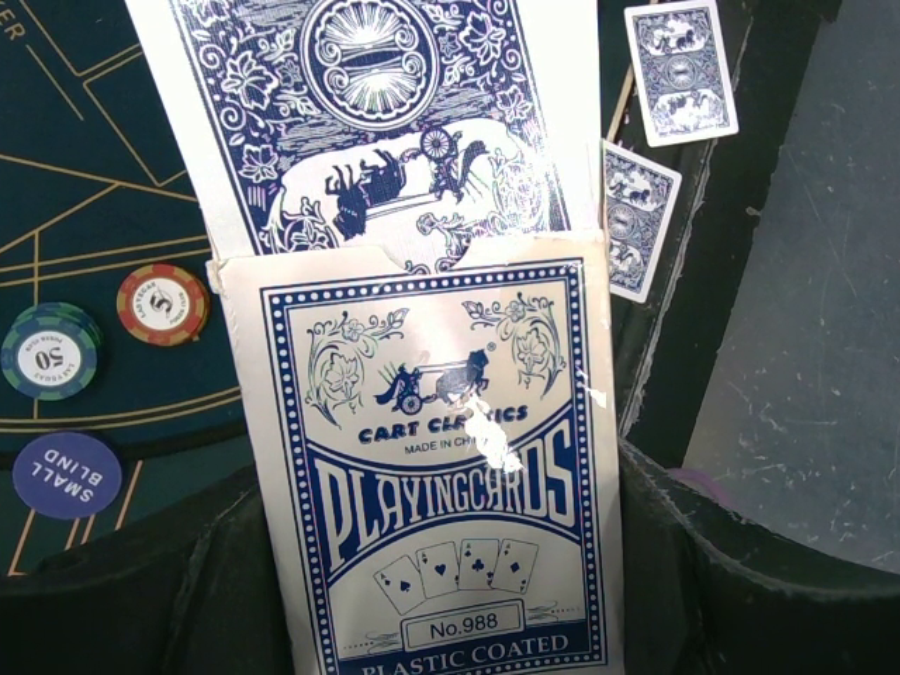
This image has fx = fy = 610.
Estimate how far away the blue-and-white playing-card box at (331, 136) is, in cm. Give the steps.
True span: about 6.7 cm
Opposite edges: (176, 136), (596, 136)
Span in the image = 596 - 176 = 420 px
Depth = focal length * true span / span in the image = 610 * 6.7 / 420 = 9.7 cm
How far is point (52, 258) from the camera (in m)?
0.296
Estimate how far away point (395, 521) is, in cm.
8.9
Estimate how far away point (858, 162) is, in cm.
42.2
